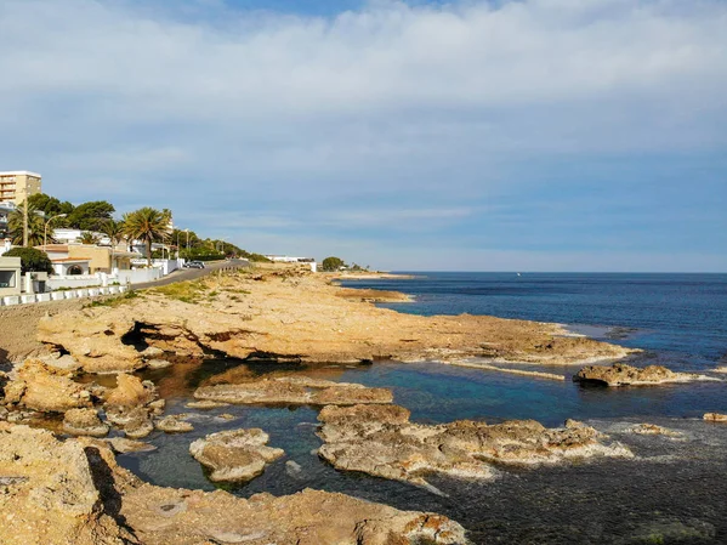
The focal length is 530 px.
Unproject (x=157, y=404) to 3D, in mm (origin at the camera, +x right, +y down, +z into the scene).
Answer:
(-11197, 7191, 28729)

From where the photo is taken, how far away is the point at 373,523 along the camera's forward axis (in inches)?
598

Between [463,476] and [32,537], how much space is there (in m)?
14.2

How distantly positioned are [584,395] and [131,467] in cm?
2616

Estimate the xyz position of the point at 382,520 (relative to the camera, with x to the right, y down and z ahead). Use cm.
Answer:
(57, 726, 1550)

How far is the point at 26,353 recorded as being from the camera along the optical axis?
38.3 m

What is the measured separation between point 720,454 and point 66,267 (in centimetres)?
7319

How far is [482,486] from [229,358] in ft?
92.9

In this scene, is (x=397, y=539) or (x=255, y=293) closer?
(x=397, y=539)

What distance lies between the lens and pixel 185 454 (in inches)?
873

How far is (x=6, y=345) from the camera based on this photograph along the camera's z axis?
3762cm

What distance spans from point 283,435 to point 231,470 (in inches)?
191

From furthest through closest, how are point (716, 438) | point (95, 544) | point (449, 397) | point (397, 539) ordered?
point (449, 397) → point (716, 438) → point (397, 539) → point (95, 544)

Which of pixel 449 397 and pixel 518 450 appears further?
pixel 449 397

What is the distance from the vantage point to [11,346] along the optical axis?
1491 inches

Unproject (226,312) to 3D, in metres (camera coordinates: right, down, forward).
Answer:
(-11.56, 3.39, 44.61)

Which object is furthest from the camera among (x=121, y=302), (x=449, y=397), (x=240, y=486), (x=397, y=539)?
(x=121, y=302)

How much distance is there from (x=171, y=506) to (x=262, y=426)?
35.3 ft

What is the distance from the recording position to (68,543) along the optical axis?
11.5m

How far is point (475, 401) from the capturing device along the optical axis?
31286mm

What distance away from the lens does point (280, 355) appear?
42.6 meters

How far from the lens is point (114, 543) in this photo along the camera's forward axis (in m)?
12.3

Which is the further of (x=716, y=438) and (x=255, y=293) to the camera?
(x=255, y=293)
